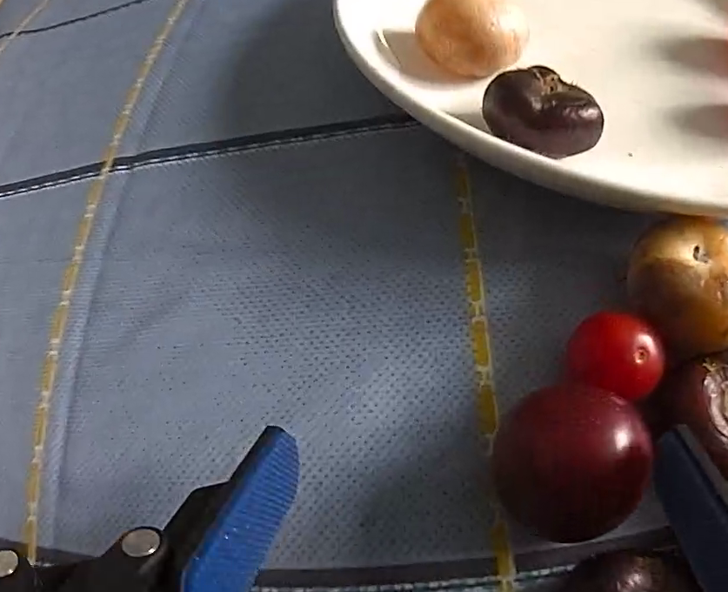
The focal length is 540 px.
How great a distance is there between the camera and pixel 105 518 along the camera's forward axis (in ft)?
0.48

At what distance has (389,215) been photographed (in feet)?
0.61

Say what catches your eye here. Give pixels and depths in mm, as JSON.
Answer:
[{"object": "tan fruit", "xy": [470, 30], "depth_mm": 183}, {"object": "big dark red fruit", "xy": [574, 461], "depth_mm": 109}]

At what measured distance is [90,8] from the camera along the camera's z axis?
0.32 meters

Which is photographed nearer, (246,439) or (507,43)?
(246,439)

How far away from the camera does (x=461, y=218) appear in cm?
18.0

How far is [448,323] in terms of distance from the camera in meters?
0.16

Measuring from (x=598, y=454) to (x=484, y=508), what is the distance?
40mm

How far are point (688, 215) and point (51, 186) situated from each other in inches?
10.38

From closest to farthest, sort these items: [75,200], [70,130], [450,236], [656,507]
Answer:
[656,507]
[450,236]
[75,200]
[70,130]

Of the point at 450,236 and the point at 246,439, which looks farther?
the point at 450,236

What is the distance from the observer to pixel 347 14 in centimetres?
19.1

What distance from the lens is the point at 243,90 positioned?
0.760ft

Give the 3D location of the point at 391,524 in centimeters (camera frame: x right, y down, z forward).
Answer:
(0.6, 6.2, 13.7)

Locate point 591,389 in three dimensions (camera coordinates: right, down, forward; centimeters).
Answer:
(5.3, 2.3, 11.7)

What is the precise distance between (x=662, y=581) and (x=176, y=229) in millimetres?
196

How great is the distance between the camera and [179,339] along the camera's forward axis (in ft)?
0.57

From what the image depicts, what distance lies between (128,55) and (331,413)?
0.24m
